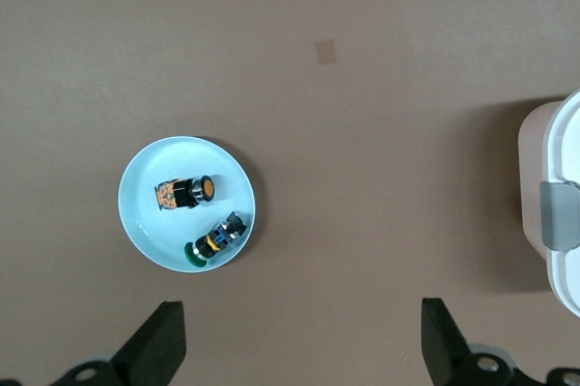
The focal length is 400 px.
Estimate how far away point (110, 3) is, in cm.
51.7
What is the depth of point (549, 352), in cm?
54.5
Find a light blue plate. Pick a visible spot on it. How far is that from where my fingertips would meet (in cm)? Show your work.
Where the fingertips would meet: pixel (305, 307), depth ~ 16.4 cm
Light blue plate: pixel (160, 233), depth ~ 55.5 cm
Forward = object depth - fingertip depth = 55.5 - 16.4 = 39.1 cm
Right of the fingertips ~ -22.6 cm
Down from the fingertips ~ 4.7 cm
Straight-line distance = sqrt(forward**2 + right**2 + down**2) = sqrt(39.1**2 + (-22.6)**2 + 4.7**2) = 45.4 cm
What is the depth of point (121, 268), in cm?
56.8
